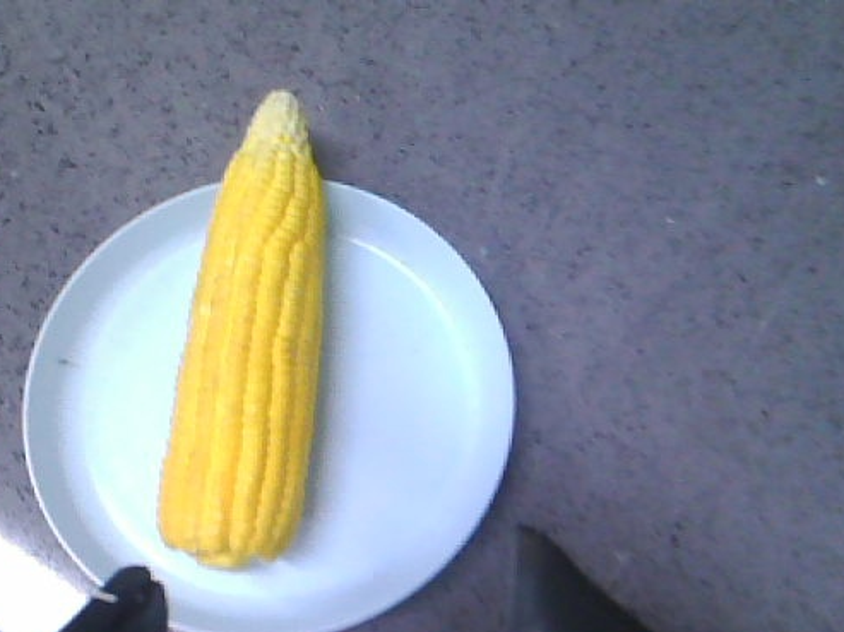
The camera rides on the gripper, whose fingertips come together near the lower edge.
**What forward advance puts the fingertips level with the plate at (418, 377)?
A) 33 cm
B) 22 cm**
B)

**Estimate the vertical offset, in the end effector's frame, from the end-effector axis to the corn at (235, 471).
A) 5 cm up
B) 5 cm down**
B)

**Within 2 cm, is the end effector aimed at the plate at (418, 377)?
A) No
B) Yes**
A)

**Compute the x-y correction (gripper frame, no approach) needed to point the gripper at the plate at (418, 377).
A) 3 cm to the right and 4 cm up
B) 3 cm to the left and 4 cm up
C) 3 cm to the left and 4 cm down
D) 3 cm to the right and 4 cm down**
D)

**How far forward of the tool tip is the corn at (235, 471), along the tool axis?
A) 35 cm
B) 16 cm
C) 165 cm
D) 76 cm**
B)

